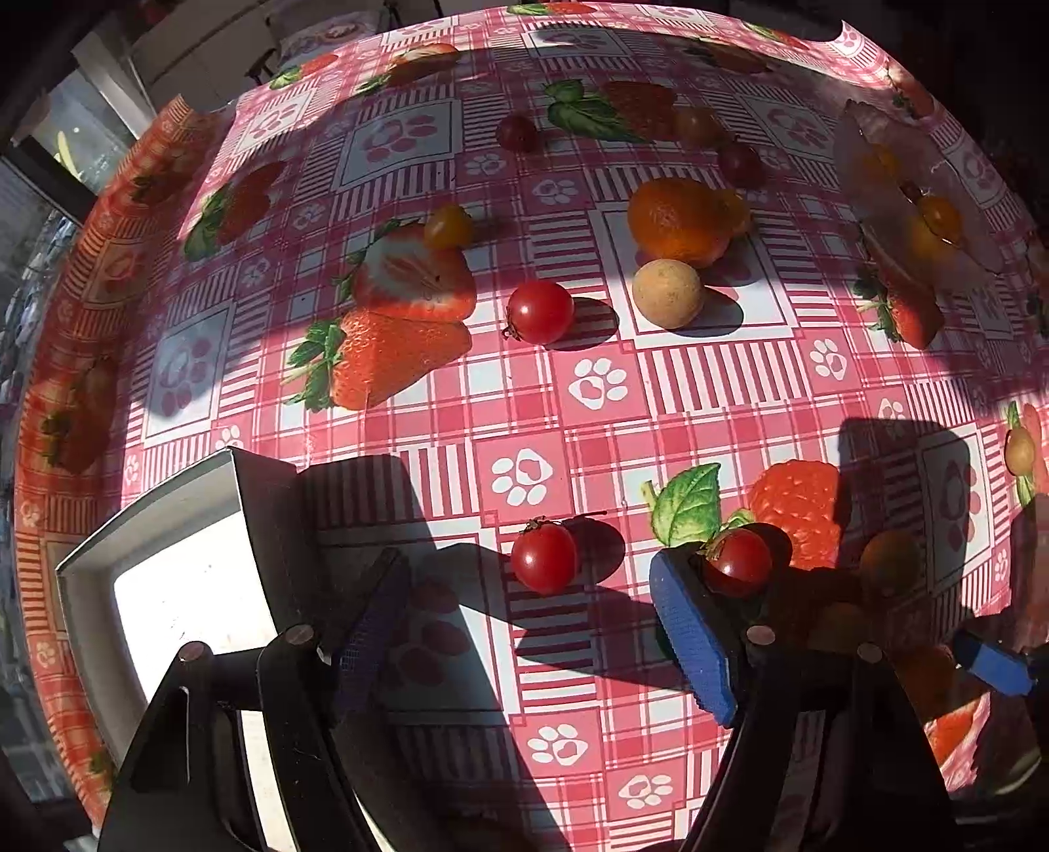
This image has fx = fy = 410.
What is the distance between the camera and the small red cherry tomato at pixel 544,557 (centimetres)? I'd estimate 10.8 cm.
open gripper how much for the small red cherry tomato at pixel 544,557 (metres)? I'd put it at 0.019 m.
